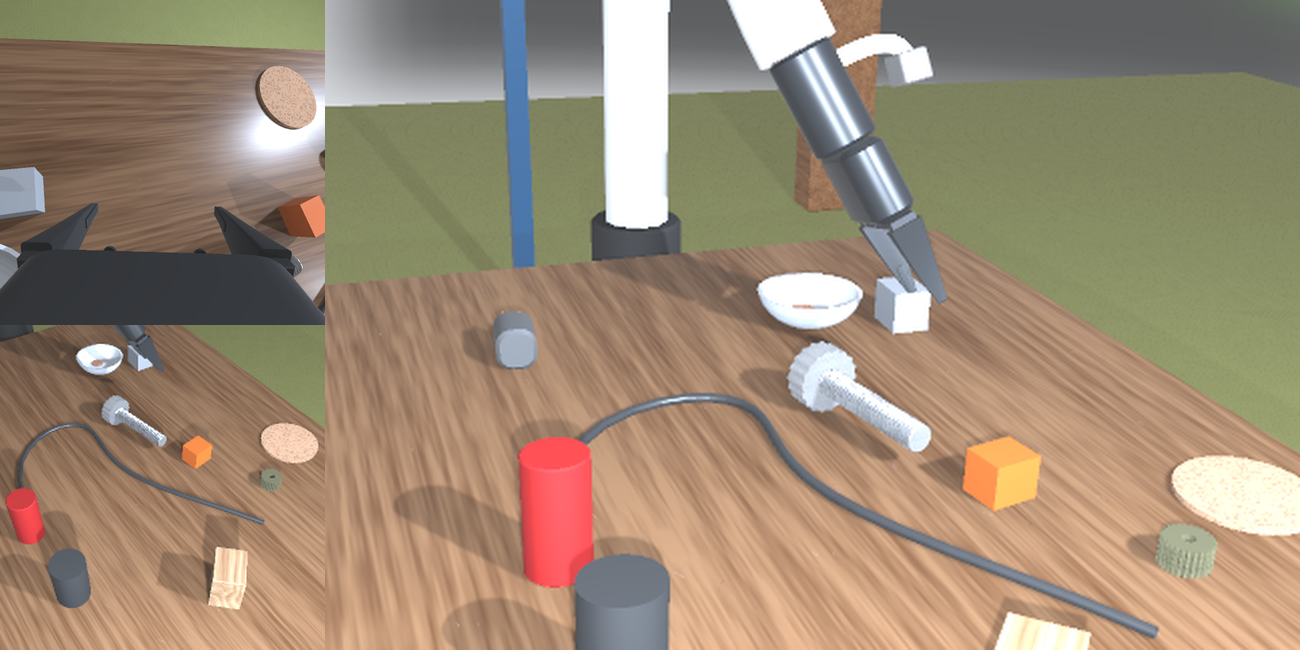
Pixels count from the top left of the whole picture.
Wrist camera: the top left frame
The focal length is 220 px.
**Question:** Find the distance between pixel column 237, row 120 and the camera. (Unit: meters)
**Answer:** About 0.283 meters

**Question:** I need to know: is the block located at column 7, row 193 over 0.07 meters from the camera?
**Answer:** Yep

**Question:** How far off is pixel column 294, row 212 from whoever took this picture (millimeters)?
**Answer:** About 248 millimeters

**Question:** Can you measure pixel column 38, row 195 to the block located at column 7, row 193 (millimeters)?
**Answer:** About 22 millimeters

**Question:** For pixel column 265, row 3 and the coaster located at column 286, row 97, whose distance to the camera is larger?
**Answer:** Pixel column 265, row 3

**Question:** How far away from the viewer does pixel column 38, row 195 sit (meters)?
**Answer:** About 0.172 meters

